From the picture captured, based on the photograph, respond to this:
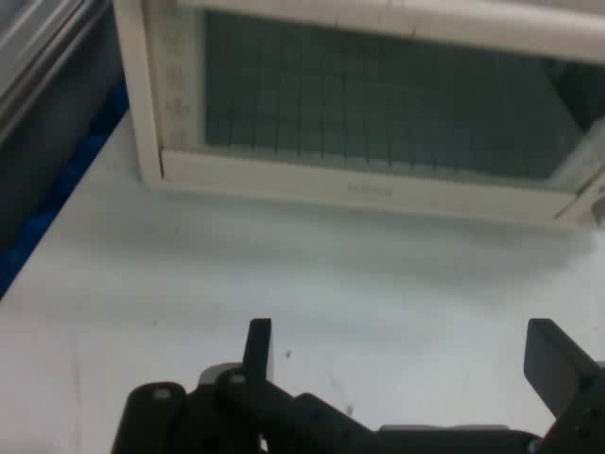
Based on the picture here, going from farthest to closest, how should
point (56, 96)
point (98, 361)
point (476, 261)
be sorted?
point (56, 96) > point (476, 261) > point (98, 361)

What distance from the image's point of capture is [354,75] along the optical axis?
2.079 ft

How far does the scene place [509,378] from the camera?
513mm

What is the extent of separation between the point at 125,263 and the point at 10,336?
10.7 centimetres

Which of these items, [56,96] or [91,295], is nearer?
[91,295]

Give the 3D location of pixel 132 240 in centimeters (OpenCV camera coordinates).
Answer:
(-15.8, 1.3, 53.1)

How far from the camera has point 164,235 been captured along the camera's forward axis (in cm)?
53.7

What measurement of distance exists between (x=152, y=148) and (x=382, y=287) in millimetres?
245

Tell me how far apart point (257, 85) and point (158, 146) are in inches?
6.11

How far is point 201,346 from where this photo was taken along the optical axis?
490mm

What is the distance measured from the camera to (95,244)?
525 millimetres

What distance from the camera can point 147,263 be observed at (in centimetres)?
52.2

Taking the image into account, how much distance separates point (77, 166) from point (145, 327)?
0.409m

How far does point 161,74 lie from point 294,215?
0.639 ft

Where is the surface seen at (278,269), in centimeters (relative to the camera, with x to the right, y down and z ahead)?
(-2.3, 4.0, 53.5)

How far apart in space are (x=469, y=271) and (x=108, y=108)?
1.979 feet

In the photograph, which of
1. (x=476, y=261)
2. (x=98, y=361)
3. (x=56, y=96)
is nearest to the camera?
(x=98, y=361)

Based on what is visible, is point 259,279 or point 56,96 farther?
point 56,96

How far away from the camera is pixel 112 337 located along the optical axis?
48.4 centimetres

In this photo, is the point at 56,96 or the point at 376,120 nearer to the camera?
the point at 376,120

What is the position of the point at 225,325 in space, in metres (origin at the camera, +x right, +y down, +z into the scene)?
(-0.068, 0.087, 0.501)

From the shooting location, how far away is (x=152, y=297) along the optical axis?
0.506 meters

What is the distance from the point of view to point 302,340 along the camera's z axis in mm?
504
